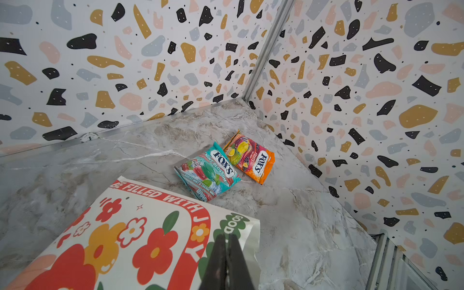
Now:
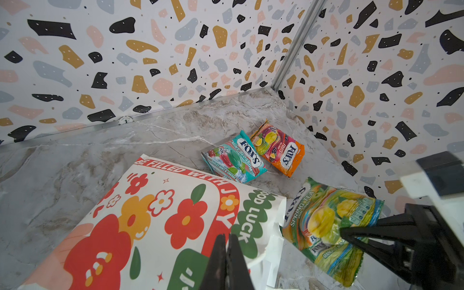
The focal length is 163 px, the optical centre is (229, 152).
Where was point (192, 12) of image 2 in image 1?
[158, 30]
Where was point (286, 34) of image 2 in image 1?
[252, 50]
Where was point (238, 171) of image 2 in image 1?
[213, 183]
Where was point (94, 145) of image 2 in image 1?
[51, 167]
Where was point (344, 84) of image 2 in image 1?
[304, 96]
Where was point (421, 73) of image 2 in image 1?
[363, 88]
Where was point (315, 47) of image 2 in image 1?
[279, 63]
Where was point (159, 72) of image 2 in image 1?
[125, 86]
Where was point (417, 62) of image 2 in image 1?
[359, 79]
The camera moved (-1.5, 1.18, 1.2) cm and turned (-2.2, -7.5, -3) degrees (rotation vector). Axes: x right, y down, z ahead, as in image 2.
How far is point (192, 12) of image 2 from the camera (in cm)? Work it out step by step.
In image 1: (158, 30)
Lens distortion: small, but non-square pixels can throw off triangulation
Depth by eye ≈ 37.2 cm
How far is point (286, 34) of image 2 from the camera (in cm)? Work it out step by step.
In image 1: (252, 50)
Lens distortion: small, but non-square pixels can throw off triangulation
Depth by eye ≈ 57.2 cm
